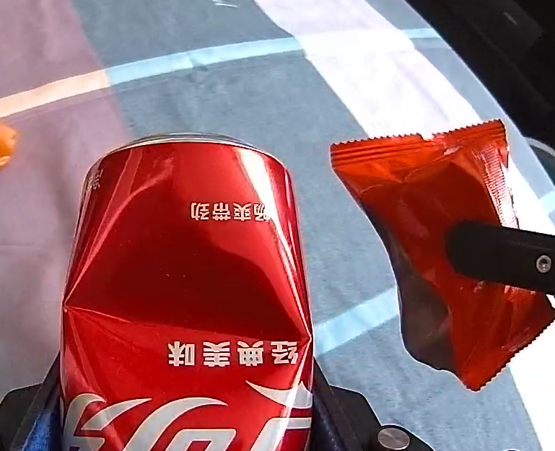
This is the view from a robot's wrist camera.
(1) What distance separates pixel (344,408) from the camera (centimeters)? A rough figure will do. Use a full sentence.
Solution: The camera is separated from pixel (344,408) by 9 centimeters.
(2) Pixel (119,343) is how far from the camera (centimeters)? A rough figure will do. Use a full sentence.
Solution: From the viewpoint of this photo, pixel (119,343) is 8 centimeters away.
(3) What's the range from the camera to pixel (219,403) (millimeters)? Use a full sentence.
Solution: The distance from the camera to pixel (219,403) is 80 millimeters.
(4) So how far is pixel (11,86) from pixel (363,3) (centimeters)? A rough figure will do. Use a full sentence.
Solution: Pixel (363,3) lies at a distance from pixel (11,86) of about 35 centimeters.
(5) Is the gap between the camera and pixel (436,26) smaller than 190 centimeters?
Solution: yes
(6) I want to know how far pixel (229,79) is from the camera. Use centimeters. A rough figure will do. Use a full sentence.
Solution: In camera coordinates, pixel (229,79) has a depth of 31 centimeters.
